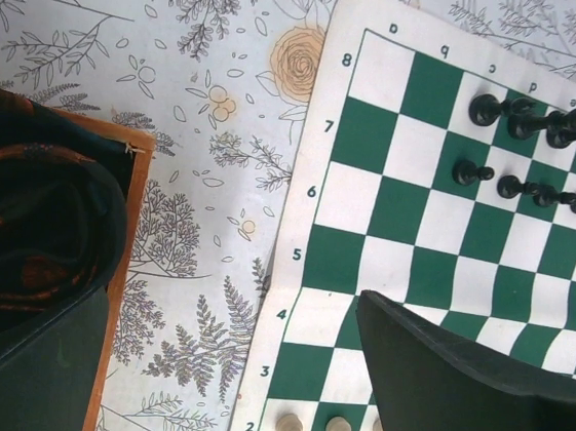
### Forward distance along the gripper's pointing direction, fingertips to the small black pawn at (469, 173) (meters)?
roughly 0.127m

### Should the end effector go left or right so it's aligned with the board at (530, 276)?
right

### What's the lateral misalignment of the small black pawn at (469, 173) relative to the jaws (meters)?
0.144m right

### If the hand keeps moving straight where it points, how far until the fingertips are level with the board at (530, 276) (meters)?
roughly 0.102m

